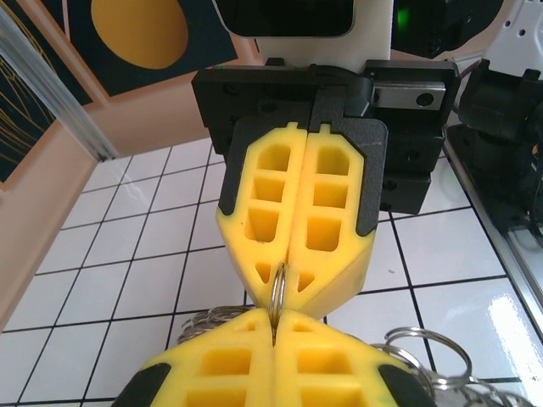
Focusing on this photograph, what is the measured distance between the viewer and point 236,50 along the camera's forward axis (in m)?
0.660

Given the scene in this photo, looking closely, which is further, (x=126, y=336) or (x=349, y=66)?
(x=126, y=336)

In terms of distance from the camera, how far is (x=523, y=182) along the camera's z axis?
1.330 ft

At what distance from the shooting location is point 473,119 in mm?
377

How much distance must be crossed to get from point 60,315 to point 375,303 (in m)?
0.455

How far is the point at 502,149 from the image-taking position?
39.0cm

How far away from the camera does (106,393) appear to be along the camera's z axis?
39.9 cm

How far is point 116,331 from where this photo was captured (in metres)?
0.454

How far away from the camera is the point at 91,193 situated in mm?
699

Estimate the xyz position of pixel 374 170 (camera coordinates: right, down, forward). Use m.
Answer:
(0.033, -0.011, 0.107)

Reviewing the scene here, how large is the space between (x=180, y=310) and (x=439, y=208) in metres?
0.367

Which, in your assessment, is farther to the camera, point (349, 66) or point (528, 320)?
point (528, 320)

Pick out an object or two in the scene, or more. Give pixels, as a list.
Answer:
- keyring [277,290]

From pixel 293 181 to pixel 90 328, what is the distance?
0.480 meters

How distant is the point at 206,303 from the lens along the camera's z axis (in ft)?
1.451

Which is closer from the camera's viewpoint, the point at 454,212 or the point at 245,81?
the point at 245,81

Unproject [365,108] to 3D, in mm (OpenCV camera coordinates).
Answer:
(33, -34, 117)

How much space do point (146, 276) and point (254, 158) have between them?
445mm
